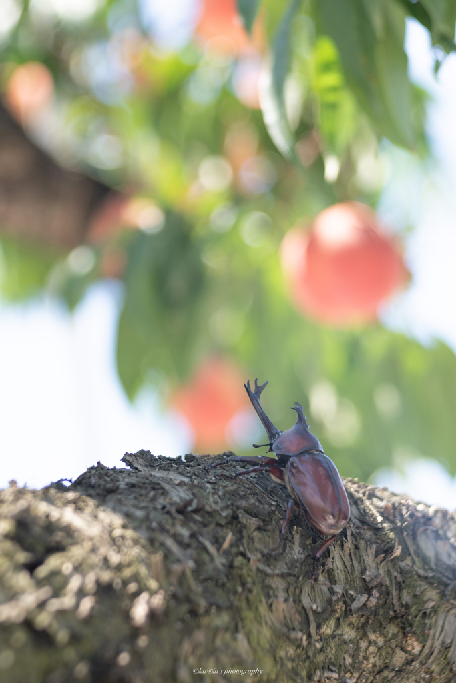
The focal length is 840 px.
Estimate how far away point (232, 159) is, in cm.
66.6
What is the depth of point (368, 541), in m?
0.26
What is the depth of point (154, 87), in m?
0.71
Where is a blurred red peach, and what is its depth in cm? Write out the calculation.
Pixel: (342, 265)
Edges: (297, 308), (380, 229)
Apparent span = √((380 − 297)² + (308 − 229)²) = 115 px
Real span ≈ 7.2 cm
Distance = focal length × real span ÷ apparent span = 840 × 7.2 ÷ 115 = 52.6 cm
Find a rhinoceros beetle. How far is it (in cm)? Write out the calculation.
Pixel: (300, 473)
Edges: (245, 385), (336, 535)
Apparent span = √((336 − 245)² + (535 − 385)²) = 175 px
Real span ≈ 5.3 cm
Distance = focal length × real span ÷ apparent span = 840 × 5.3 ÷ 175 = 25.4 cm
